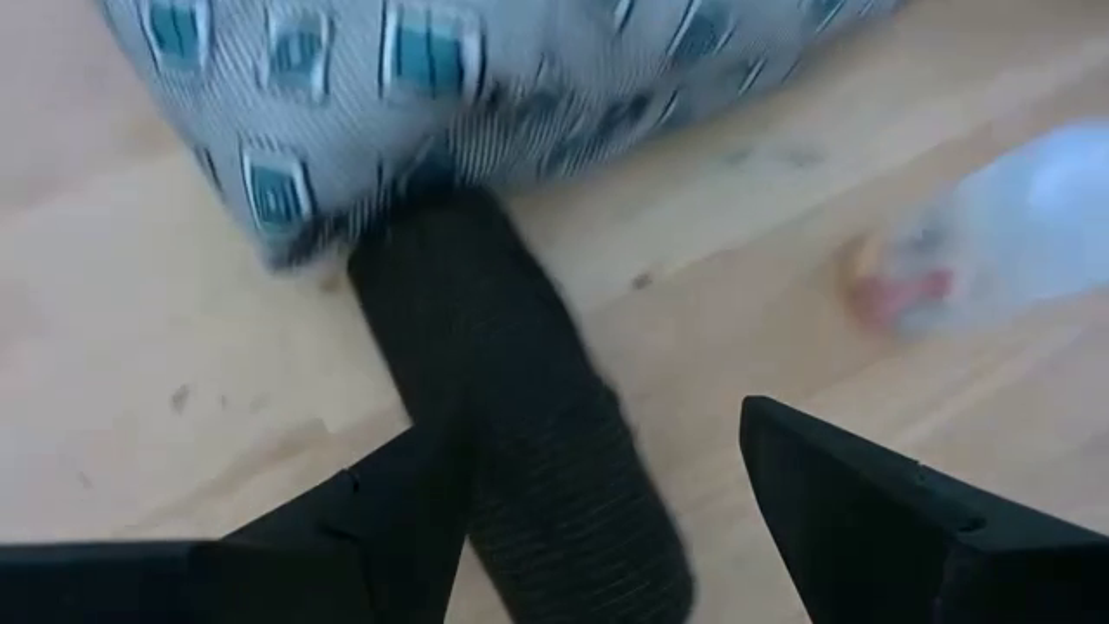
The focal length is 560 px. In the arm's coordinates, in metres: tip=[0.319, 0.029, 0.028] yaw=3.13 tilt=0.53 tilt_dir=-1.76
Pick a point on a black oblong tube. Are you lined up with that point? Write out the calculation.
Black oblong tube: pixel (522, 453)
Spot straight below the gripper: (601, 416)
Offset right in the picture ≈ -0.017 m
Offset up in the picture ≈ -0.008 m
Picture right, in the arm's axes = (cos(yaw), sin(yaw)) = (cos(3.13), sin(3.13)) = (-1.000, 0.012)
Picture up, in the arm's axes = (-sin(yaw), cos(yaw)) = (-0.012, -1.000)
Move = offset right × picture right + offset up × picture up = -0.017 × (-1.000, 0.012) + (-0.008) × (-0.012, -1.000) = (0.017, 0.008) m
Target = tip + move = (0.319, 0.029) + (0.017, 0.008) = (0.336, 0.037) m
Distance to move = √(0.017² + 0.008²) = 0.019 m
Lined up (within 0.02 m)? 0.019 < 0.02, so yes
